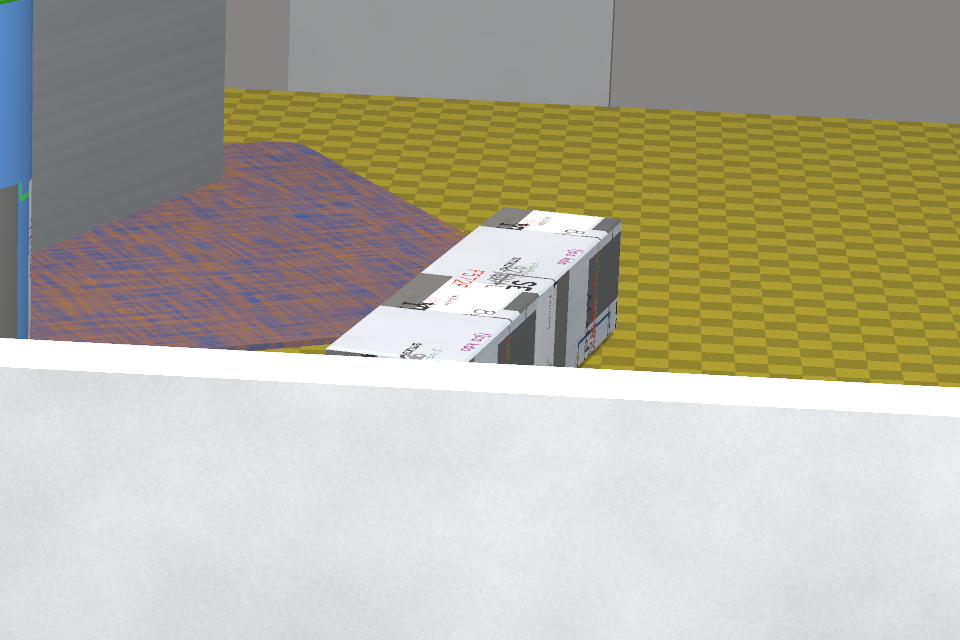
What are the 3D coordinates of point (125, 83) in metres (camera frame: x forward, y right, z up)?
(1.299, -0.128, 0.085)

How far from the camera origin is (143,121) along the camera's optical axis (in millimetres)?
1315

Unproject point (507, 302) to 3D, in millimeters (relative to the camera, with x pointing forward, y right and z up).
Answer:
(1070, 8, 5)

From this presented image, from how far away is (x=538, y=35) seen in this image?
3.722 metres

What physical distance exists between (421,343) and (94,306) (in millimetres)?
202

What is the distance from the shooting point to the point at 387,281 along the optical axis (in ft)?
4.059

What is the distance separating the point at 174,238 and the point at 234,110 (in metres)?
0.233

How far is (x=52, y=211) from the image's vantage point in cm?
126.5

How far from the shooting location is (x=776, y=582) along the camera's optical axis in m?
0.689

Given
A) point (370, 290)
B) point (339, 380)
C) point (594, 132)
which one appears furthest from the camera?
point (594, 132)

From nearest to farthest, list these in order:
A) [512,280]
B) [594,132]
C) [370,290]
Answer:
[512,280] < [370,290] < [594,132]

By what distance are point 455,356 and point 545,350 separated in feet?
0.293

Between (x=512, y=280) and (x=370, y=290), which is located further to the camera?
(x=370, y=290)

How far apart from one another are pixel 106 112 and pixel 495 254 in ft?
0.726

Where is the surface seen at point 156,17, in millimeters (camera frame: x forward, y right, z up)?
(1312, -118, 110)

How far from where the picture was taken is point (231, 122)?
4.878 ft

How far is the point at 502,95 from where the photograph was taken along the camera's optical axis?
374.0 cm

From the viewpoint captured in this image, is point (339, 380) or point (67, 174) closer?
point (339, 380)

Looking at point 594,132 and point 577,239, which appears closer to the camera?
point 577,239

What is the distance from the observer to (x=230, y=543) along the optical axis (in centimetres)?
69.2

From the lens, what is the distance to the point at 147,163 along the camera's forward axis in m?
1.322

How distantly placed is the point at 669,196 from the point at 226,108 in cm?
22.3

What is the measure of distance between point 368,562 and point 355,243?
0.600m
